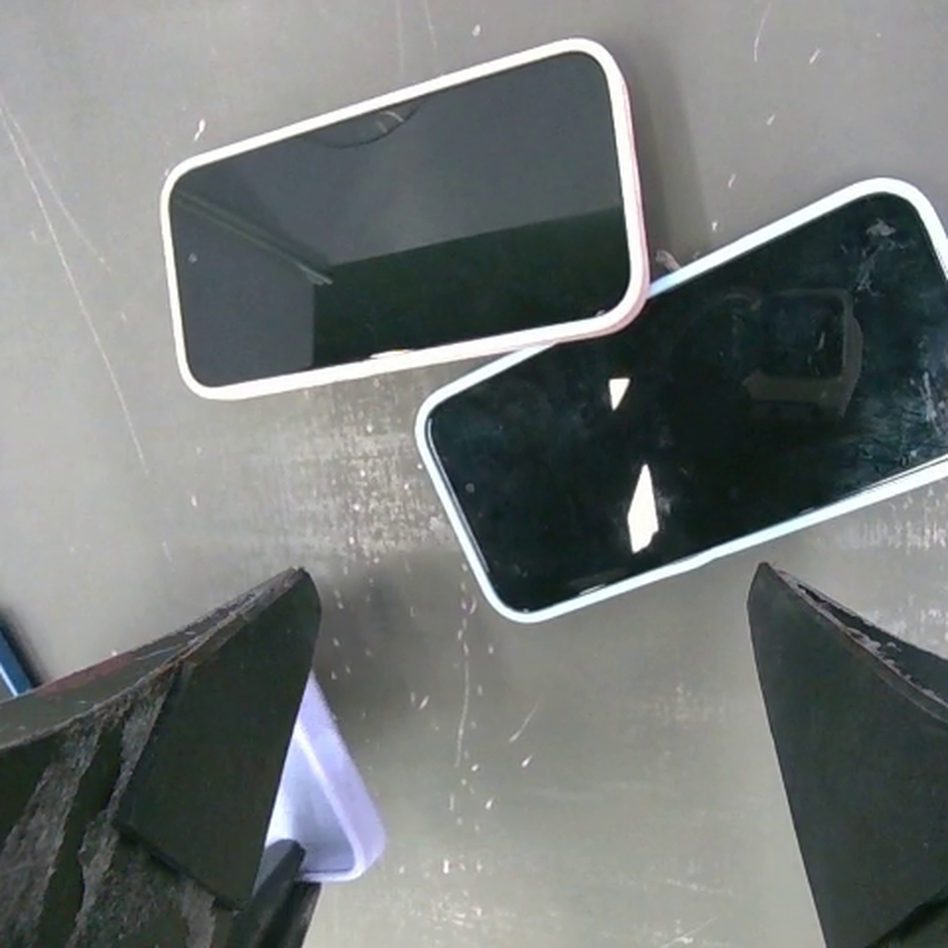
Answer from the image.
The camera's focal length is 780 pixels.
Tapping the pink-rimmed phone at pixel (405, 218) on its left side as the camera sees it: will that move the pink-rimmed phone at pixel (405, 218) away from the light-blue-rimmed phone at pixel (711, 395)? No.
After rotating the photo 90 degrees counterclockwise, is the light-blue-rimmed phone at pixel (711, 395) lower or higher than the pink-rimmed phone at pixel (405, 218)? Higher.
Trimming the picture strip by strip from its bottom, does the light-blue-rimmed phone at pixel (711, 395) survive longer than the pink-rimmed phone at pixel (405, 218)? No.
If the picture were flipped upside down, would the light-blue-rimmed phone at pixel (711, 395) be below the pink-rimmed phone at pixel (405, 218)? No.
